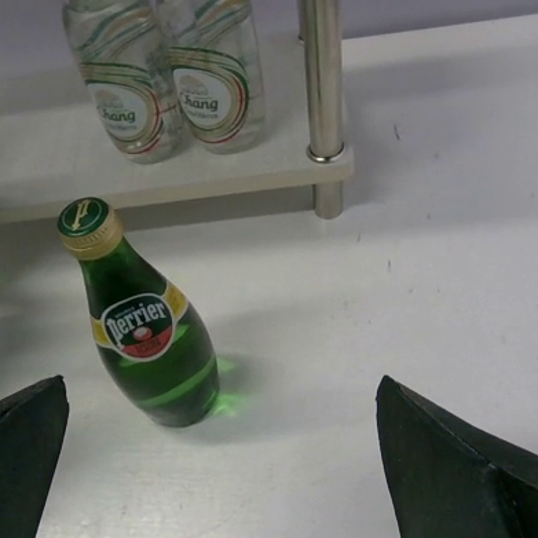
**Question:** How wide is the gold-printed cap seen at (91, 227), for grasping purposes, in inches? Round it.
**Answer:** I'd say 1 inch.

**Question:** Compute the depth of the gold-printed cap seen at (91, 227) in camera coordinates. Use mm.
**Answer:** 246 millimetres, roughly.

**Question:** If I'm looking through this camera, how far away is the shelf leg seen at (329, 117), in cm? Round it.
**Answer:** Looks like 38 centimetres.

